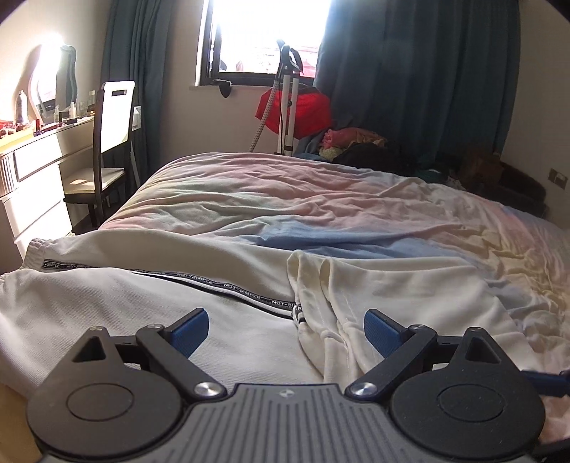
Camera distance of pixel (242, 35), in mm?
1512 mm
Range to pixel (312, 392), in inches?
2.4 in
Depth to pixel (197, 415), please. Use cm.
5.0 cm
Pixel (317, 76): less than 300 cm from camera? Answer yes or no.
yes
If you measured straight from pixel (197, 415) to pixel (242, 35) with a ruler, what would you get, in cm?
220.8 cm
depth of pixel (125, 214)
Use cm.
45.6 cm
